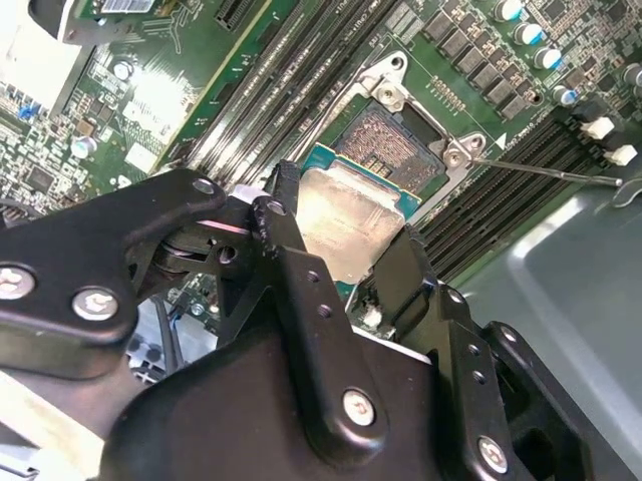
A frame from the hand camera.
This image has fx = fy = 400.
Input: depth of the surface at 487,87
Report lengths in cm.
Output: About 18.1 cm.
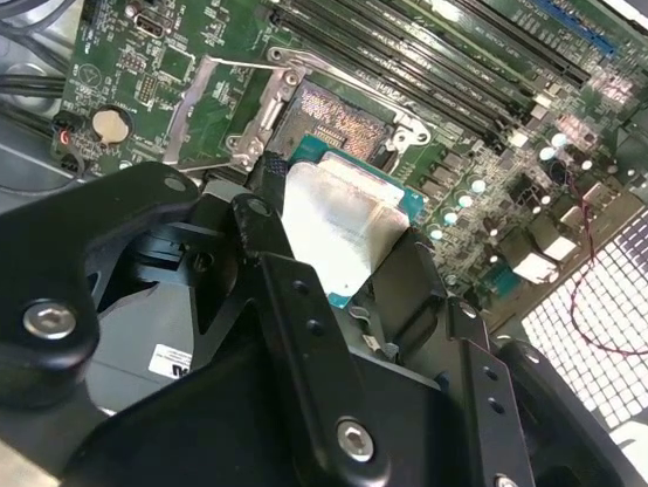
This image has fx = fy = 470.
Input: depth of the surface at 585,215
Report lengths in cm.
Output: About 28.2 cm.
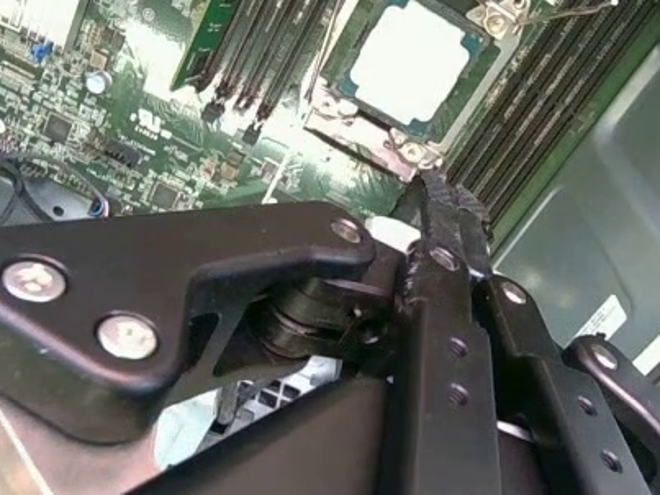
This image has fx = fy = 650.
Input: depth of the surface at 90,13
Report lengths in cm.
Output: About 29.9 cm.
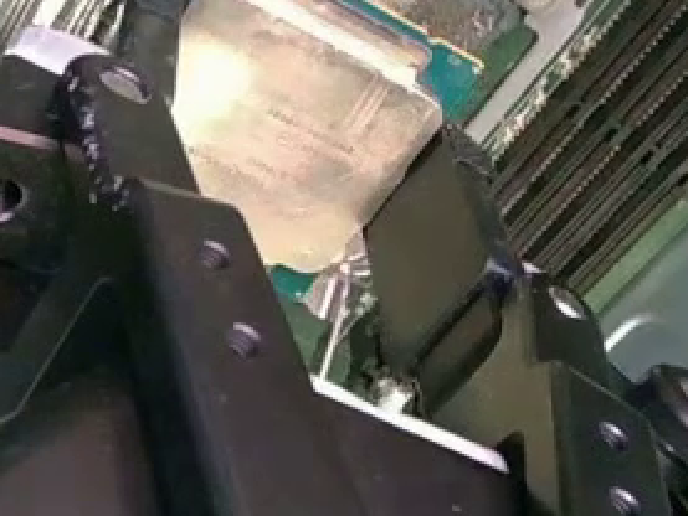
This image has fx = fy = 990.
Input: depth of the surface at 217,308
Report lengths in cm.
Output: About 8.0 cm.
